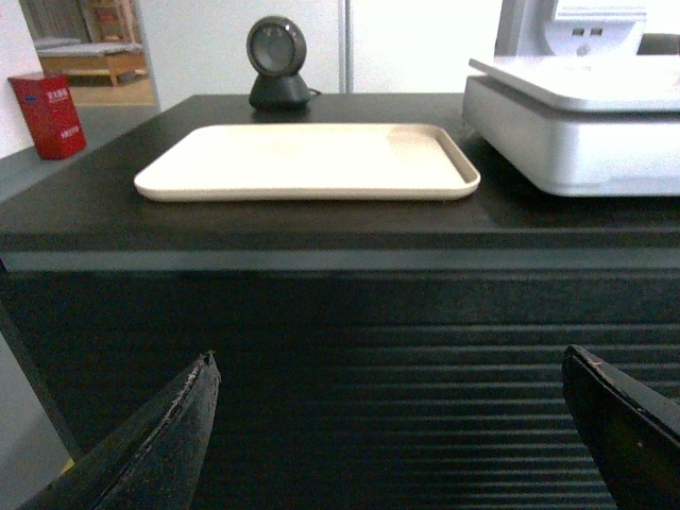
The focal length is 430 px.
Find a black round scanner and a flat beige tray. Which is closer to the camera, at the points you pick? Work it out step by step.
Black round scanner: pixel (278, 62), depth ≈ 66.2 cm
Flat beige tray: pixel (309, 160), depth ≈ 45.4 cm
Compare the depths: 45.4 < 66.2
Closer: flat beige tray
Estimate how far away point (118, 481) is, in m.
0.067
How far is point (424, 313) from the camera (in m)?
0.337
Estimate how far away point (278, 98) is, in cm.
67.3
